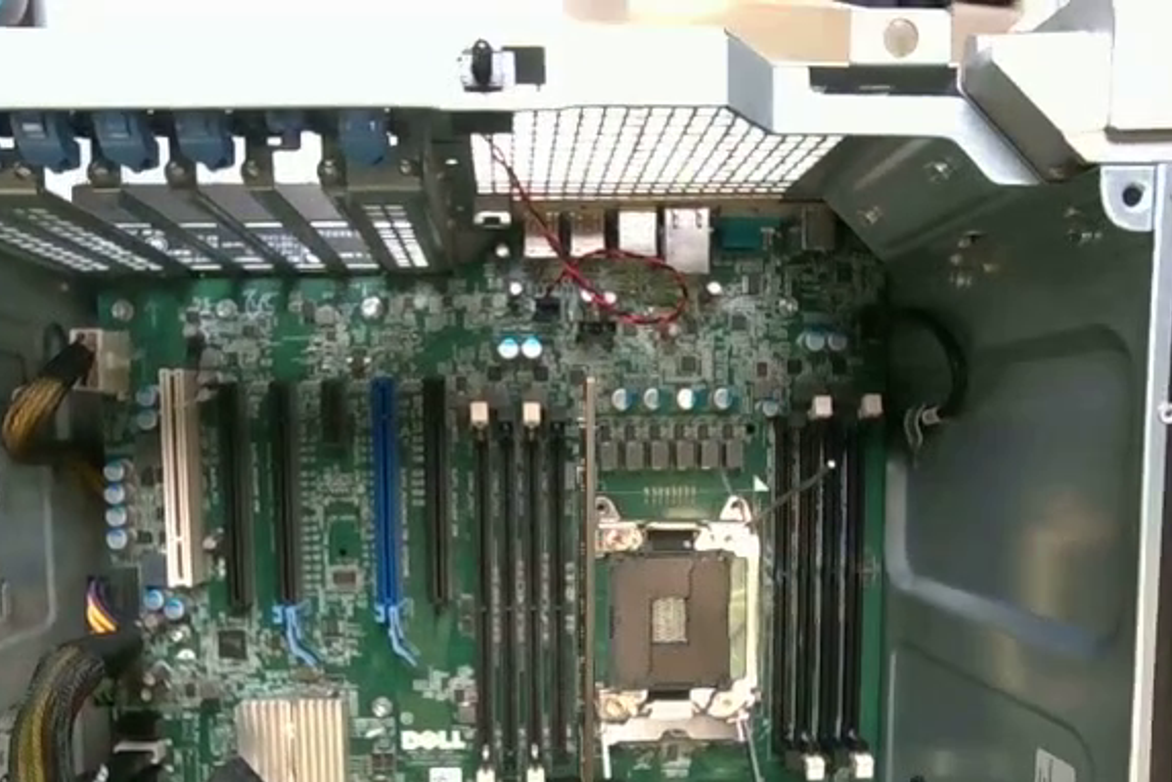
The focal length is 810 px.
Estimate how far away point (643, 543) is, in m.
0.337
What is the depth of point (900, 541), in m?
0.334
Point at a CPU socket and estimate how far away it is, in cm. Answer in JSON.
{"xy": [671, 621], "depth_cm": 33.9}
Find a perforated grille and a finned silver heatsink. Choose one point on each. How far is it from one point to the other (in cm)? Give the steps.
Perforated grille: at (663, 148), depth ≈ 24.5 cm
Finned silver heatsink: at (291, 742), depth ≈ 33.4 cm
Offset in the image plane ≈ 25.0 cm
Depth offset = 33.4 - 24.5 = 8.9 cm
Total distance = sqrt(offset in the image plane^2 + depth offset^2) = sqrt(25.0^2 + 8.9^2) = 26.5 cm
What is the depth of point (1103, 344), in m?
0.208
